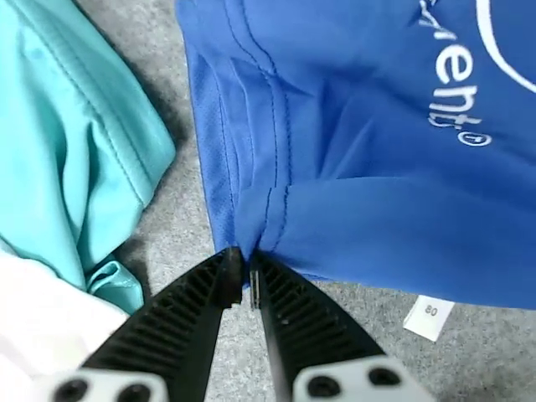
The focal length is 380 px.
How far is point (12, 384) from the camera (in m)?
0.202
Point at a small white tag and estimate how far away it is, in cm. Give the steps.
Location: (429, 316)
Opposite edges: (412, 307), (445, 323)
Apparent span = √((445 - 412)² + (323 - 307)²) = 37 px
True span ≈ 2.0 cm
Depth = focal length × true span / apparent span = 380 × 2.0 / 37 = 20.5 cm
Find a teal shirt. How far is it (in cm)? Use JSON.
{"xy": [75, 143], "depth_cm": 15.5}
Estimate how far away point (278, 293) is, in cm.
10.7
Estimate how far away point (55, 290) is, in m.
0.184
